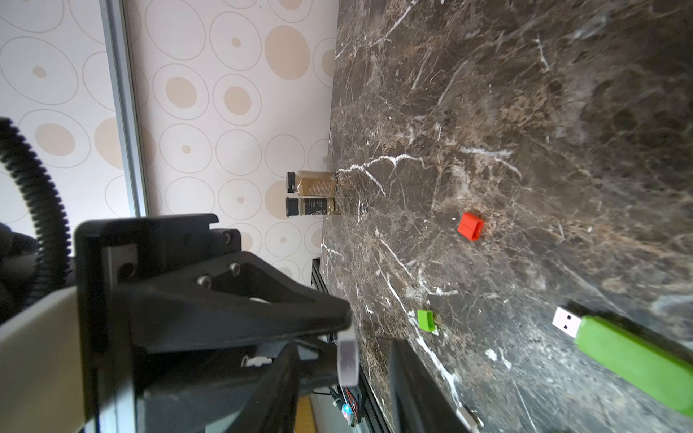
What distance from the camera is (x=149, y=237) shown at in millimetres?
111

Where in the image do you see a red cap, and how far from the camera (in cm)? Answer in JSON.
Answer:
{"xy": [470, 226], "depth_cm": 19.8}

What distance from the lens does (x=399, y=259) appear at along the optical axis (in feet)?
1.011

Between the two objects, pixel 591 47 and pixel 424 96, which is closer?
pixel 591 47

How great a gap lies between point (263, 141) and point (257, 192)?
123 mm

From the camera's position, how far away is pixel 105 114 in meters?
0.492

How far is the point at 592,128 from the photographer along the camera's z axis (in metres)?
0.132

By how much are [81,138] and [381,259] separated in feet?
2.093

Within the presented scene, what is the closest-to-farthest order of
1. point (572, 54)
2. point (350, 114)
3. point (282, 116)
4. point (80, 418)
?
1. point (80, 418)
2. point (572, 54)
3. point (350, 114)
4. point (282, 116)

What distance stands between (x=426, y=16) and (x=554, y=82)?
6.66 inches

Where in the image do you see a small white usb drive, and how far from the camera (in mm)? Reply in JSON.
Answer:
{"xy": [346, 356], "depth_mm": 96}

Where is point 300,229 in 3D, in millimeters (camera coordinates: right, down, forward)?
(-136, 39, 718)

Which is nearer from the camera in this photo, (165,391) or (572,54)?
(165,391)

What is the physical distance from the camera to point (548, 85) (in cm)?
15.1

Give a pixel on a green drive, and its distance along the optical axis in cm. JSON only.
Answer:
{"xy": [633, 359], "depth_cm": 11.2}

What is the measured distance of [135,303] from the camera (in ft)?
0.290

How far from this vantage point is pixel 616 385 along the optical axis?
0.406ft

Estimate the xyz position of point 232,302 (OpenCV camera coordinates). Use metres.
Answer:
(-0.044, 0.032, 0.094)

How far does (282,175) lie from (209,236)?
535 mm

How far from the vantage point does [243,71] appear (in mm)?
554
